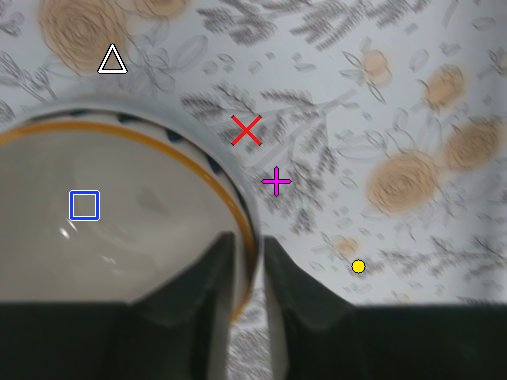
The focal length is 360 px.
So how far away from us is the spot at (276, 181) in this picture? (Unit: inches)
8.0 inches.
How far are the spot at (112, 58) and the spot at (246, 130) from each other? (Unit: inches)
2.9 inches.
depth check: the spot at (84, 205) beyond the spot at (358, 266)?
Nope.
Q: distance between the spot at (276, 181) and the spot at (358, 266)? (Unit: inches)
3.3 inches.
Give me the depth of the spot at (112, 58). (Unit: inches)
6.7 inches.
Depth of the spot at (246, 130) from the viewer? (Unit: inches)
7.4 inches.
